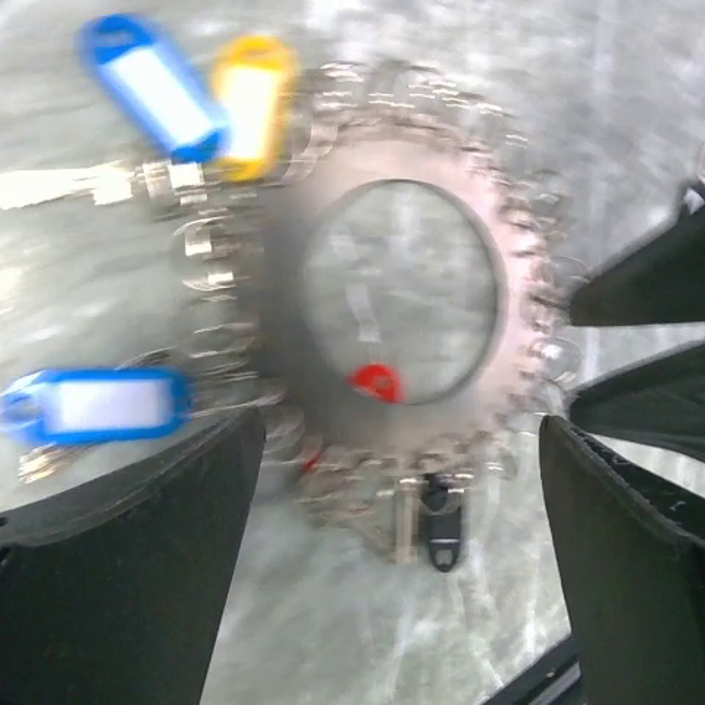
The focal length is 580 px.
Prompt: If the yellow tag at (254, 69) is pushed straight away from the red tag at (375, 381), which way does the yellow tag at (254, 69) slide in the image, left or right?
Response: Left

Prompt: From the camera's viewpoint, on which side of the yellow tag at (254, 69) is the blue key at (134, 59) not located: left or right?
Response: Right

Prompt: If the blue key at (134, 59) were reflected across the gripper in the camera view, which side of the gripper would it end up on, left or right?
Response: Right

